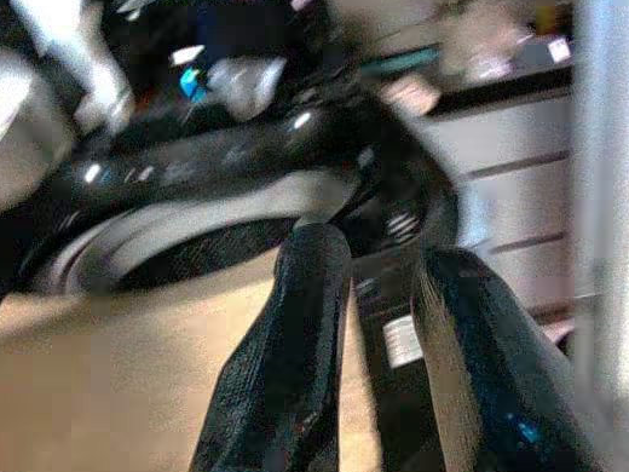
Looking at this photo, is the black washing machine located at (257, 189) farther from the camera than pixel (284, 252)? Answer: Yes.
Let me know the depth of pixel (238, 350). Answer: 0.069 meters.
What's the depth of pixel (577, 185) in this frame? Answer: 0.328 meters.
What's nearer the camera in this picture, pixel (466, 276) or pixel (359, 206)? Answer: Pixel (466, 276).
Depth to pixel (611, 346), please. Answer: 0.344 meters.
Pixel (238, 350) to pixel (577, 185), how far? Answer: 0.326 meters.
